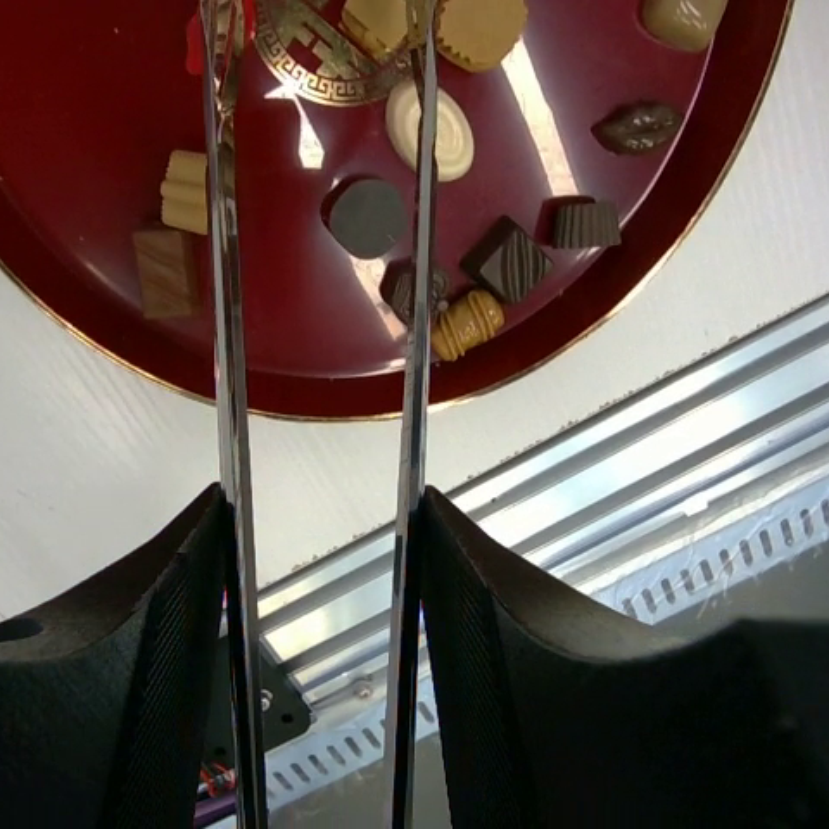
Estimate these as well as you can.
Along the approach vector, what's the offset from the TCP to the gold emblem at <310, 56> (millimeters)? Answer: 169 mm.
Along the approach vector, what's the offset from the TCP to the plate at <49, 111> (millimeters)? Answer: 155 mm.
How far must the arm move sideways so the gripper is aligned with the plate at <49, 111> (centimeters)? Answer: Left: 9.7 cm.
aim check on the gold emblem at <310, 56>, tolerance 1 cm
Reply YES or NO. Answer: NO.
